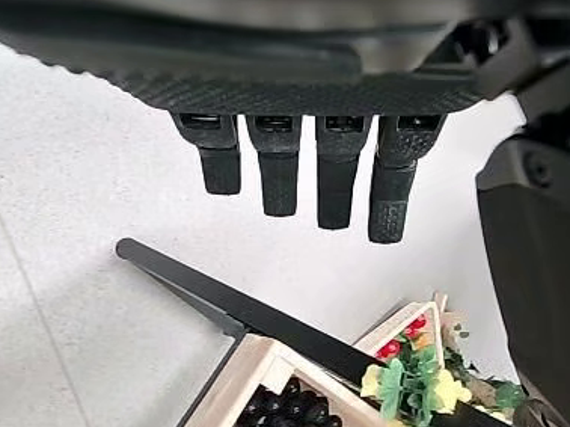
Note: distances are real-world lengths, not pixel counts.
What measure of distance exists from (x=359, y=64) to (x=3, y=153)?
1.947ft

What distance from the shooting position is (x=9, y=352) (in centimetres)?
58.7

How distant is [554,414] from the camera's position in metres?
0.076

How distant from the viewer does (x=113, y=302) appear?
0.674 metres

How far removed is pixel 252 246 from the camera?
33.19 inches

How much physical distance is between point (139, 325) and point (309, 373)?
442 mm

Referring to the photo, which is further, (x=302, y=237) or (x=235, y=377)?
(x=302, y=237)

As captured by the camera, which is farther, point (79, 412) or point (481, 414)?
point (79, 412)

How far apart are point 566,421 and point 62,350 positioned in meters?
0.681

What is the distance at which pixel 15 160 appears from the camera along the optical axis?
0.559m

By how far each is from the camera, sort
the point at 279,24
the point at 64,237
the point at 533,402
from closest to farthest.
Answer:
the point at 279,24
the point at 533,402
the point at 64,237

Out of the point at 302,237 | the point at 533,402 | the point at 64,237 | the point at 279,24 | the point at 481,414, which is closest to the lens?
the point at 279,24

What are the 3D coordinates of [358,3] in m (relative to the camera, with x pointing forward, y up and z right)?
(0.053, 0.023, 0.008)

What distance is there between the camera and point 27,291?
1.938 ft

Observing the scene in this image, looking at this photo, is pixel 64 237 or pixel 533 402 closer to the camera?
pixel 533 402

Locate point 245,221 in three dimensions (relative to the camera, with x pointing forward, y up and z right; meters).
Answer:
(0.817, -0.014, -0.069)

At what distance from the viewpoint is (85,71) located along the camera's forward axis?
0.221 ft

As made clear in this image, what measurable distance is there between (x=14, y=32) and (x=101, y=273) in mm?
645

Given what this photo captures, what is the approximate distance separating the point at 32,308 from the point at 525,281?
650mm

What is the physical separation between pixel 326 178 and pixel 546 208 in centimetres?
9.5

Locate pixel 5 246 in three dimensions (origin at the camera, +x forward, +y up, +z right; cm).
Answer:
(56.5, -4.1, -33.8)

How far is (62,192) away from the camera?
60.1 centimetres

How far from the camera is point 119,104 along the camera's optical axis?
0.631 metres
